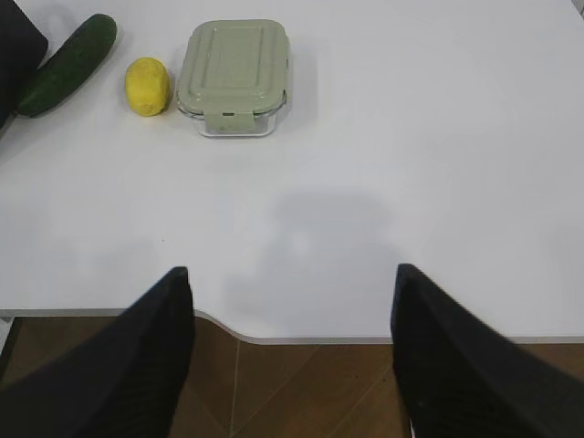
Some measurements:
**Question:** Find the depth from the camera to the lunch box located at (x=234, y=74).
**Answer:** 0.433m.

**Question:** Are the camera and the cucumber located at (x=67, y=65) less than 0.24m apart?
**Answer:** no

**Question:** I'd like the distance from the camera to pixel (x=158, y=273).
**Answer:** 0.377m.

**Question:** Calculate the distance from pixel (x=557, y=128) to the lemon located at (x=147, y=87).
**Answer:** Around 0.414m, point to point.

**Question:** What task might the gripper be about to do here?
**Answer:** It seems to be set up to pick up or move the items on the white surface, though it isn't holding anything yet.

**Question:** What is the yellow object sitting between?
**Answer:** It is between the dark green cucumber and the container with the grey-green lid.

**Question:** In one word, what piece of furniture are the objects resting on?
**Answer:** Table

